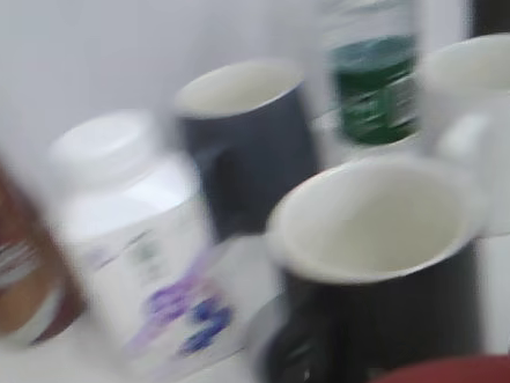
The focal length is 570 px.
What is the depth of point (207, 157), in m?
0.331
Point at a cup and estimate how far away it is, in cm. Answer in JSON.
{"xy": [242, 113], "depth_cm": 32.5}
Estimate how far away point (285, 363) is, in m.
0.193
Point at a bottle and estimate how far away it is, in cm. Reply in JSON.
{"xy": [133, 226], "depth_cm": 23.6}
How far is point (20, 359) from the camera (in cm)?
31.7
